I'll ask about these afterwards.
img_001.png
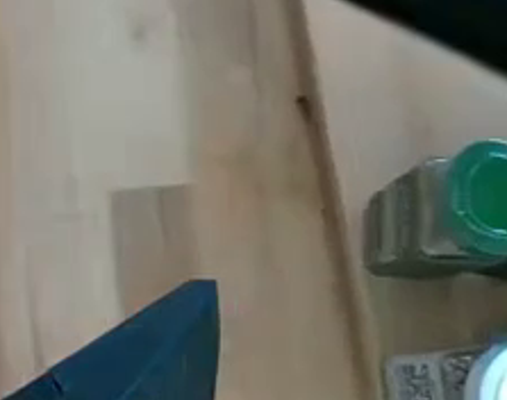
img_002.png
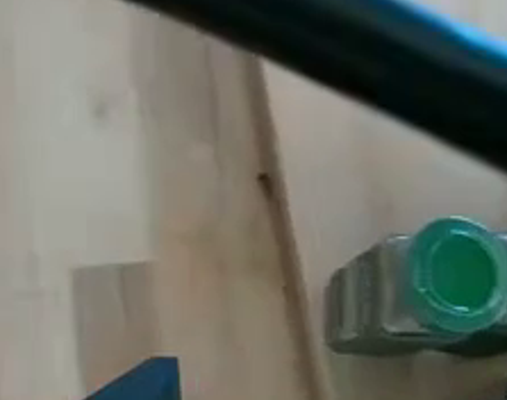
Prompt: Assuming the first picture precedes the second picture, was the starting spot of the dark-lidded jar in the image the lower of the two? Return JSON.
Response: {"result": "no"}

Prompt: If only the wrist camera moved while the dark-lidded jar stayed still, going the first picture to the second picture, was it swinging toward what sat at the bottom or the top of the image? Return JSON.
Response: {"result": "the top"}

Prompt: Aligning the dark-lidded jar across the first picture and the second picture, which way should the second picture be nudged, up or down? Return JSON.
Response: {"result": "up"}

